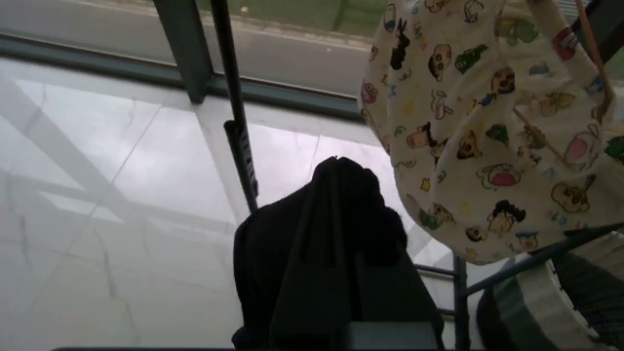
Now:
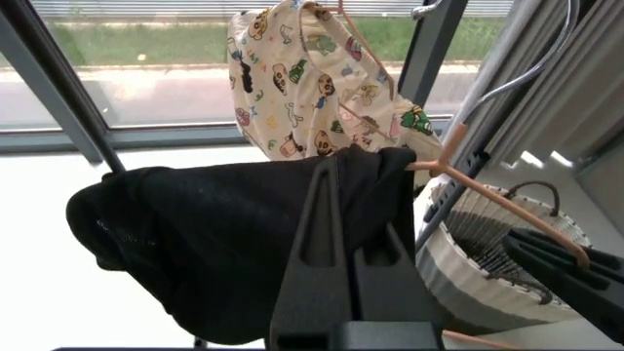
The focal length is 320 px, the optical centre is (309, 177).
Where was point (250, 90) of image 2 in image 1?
[397, 66]
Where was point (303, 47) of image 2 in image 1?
[495, 30]
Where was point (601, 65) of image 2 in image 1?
out of view
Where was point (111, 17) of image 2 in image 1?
out of view
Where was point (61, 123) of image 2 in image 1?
[178, 60]
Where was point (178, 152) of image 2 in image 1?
[272, 111]
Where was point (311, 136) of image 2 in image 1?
[458, 133]
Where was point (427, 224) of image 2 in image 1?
[529, 257]
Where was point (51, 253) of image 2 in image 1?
[146, 177]
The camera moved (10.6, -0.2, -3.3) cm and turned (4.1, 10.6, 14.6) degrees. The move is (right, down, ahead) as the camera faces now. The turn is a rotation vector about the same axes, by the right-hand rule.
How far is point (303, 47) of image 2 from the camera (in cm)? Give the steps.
Same point in image 1: (495, 30)
Lens distortion: small
With the camera's turn undone = (495, 30) rotated by (-4.1, -10.6, -14.6) degrees = (384, 36)
Parallax in x = 384 - 303 = 81 px
Pixels from centre = 384 - 309 = 75 px
Depth = (focal length * move right - pixels from centre * move ahead) / parallax = (320 * 10.6 - 75 * (-3.3)) / 81 = (3392 - (-247.5)) / 81 = 3639.5 / 81 = 44.9 cm
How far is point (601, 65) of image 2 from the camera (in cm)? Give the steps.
Same point in image 1: out of view, so can't triangulate
Depth by eye ≈ 120.1 cm
